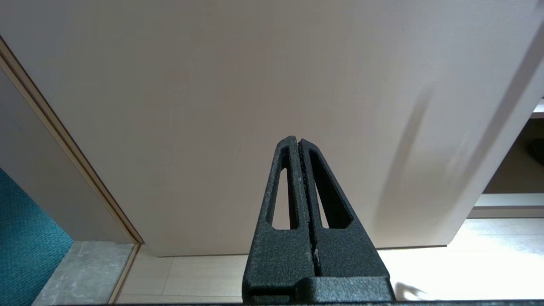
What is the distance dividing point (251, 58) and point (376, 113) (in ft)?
0.855

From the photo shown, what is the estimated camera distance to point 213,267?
88.3 cm

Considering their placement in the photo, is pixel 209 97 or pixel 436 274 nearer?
pixel 209 97

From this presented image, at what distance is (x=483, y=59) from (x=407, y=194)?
339 millimetres

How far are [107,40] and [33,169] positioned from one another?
50.9 centimetres

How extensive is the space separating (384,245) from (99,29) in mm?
874

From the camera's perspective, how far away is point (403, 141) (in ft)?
1.913

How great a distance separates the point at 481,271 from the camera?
2.647 ft

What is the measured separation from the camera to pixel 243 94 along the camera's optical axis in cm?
52.0

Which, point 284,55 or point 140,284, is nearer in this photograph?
point 284,55

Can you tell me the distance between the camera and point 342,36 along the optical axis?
0.447 metres

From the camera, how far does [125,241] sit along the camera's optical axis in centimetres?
93.0

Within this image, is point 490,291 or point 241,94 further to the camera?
point 490,291

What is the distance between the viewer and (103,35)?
455mm

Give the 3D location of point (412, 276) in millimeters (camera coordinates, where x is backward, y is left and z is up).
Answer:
(-808, -397, -339)

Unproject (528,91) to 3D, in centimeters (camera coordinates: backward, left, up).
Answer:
(-50.4, -45.6, 12.5)

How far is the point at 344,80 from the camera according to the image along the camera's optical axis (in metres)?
0.496

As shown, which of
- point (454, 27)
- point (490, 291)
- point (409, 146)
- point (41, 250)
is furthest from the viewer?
point (41, 250)

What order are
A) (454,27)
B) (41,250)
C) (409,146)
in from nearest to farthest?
1. (454,27)
2. (409,146)
3. (41,250)

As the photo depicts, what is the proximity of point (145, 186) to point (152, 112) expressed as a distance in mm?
232

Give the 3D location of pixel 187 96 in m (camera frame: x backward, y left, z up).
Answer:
(-0.524, 0.168, 0.119)

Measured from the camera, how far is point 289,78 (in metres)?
0.496

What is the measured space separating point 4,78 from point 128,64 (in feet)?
0.881
